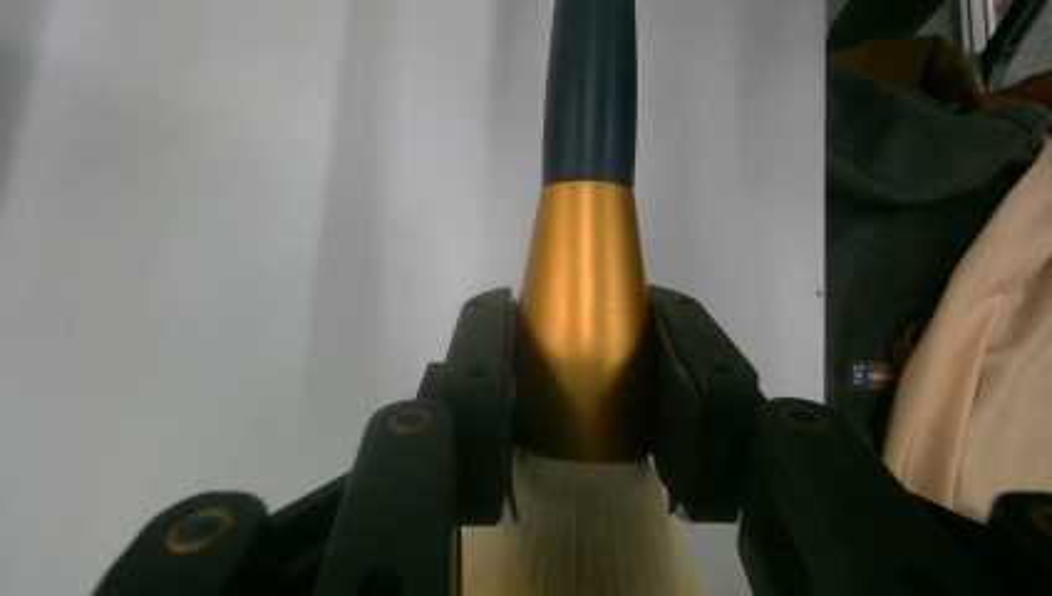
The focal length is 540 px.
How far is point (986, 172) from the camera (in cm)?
24.6
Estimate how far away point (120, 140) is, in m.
0.17
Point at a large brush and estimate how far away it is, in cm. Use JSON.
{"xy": [594, 542], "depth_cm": 7.2}
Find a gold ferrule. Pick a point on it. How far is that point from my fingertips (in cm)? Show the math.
Where the fingertips would meet: pixel (572, 334), depth ≈ 11.4 cm
Gold ferrule: pixel (586, 373), depth ≈ 7.7 cm
Ahead = object depth − fingertip depth = 7.7 − 11.4 = -3.7 cm
Right of the fingertips ≈ -0.1 cm
Down from the fingertips ≈ 0.3 cm
Distance = √(ahead² + right² + down²) = √((-3.7)² + (-0.1)² + 0.3²) = 3.7 cm
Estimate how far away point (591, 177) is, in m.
0.08
